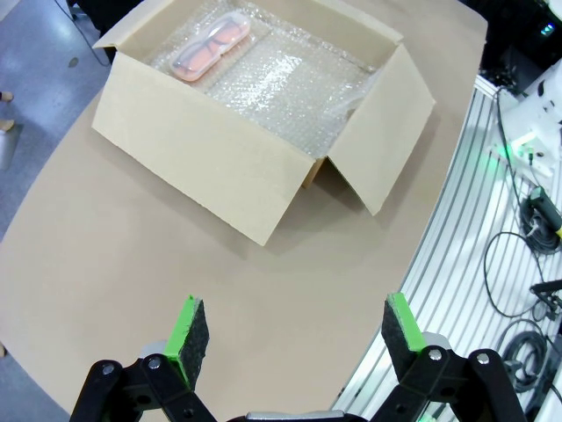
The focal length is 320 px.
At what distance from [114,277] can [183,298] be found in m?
0.11

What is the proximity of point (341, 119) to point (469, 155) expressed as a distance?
0.40 metres

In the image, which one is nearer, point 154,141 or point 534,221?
point 154,141

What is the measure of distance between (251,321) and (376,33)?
0.47 metres

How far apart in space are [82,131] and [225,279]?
352 millimetres

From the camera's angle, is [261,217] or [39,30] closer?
[261,217]

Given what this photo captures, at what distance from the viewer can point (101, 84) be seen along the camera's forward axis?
4.990ft

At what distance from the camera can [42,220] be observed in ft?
1.37

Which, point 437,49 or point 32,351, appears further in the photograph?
point 437,49

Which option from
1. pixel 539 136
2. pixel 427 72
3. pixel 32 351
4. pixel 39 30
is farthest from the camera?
pixel 39 30

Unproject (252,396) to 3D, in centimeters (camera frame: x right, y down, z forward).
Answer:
(-3.8, 24.6, 38.5)

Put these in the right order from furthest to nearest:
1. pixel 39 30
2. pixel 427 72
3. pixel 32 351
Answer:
pixel 39 30 → pixel 427 72 → pixel 32 351

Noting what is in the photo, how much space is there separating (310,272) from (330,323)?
77 millimetres

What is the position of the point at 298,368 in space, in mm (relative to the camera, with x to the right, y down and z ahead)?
(23, 207, 398)

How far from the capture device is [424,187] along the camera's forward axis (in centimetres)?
47.2

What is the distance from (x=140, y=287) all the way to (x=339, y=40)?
0.51m

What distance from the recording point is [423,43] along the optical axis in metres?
0.55

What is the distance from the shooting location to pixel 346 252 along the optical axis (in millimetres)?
440

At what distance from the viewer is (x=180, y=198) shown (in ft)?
1.45

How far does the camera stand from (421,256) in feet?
1.95

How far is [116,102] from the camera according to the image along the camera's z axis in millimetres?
411

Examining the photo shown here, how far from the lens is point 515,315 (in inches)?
22.49

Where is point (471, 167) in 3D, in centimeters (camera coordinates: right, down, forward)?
(45.1, -11.4, 65.7)
